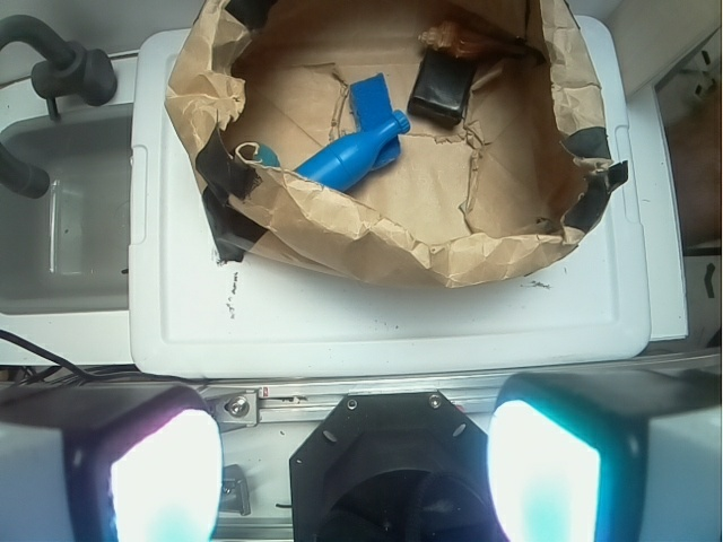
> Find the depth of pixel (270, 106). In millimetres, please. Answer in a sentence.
It's 301 millimeters away.
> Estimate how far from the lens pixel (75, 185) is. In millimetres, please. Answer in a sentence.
Pixel (75, 185) sits about 312 millimeters away.
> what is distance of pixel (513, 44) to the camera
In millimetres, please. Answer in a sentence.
That's 268 millimeters.
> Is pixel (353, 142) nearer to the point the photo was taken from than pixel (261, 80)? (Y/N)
Y
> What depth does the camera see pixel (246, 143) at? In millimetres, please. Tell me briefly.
About 271 millimeters from the camera.
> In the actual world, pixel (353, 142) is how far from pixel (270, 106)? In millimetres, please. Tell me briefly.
Just about 90 millimeters.
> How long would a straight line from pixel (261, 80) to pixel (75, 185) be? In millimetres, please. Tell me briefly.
Approximately 187 millimeters.
